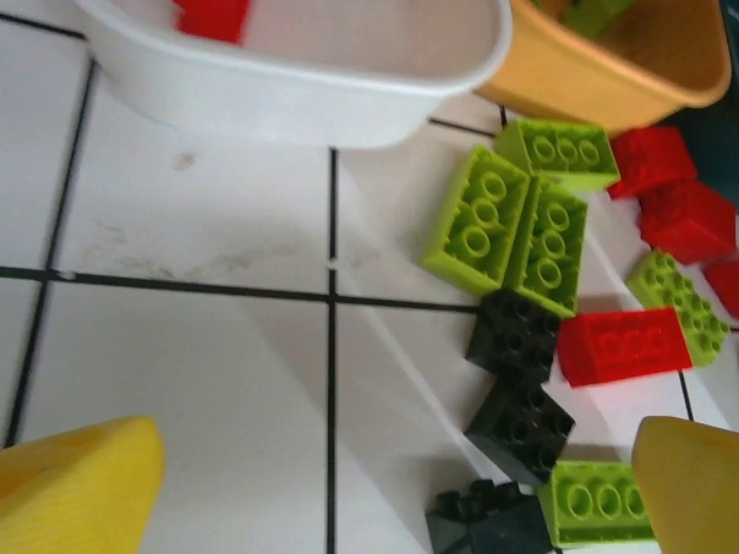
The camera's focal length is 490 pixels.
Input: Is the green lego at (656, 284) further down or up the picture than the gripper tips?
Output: up
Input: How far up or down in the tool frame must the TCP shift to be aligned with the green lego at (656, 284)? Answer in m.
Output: down 0.053 m
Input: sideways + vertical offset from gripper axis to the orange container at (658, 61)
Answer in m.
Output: right 0.168 m and up 0.052 m
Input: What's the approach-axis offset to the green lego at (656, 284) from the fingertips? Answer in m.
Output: 0.159 m
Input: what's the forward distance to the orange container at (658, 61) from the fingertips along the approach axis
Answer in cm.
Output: 26.0 cm
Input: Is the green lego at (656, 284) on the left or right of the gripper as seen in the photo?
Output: right
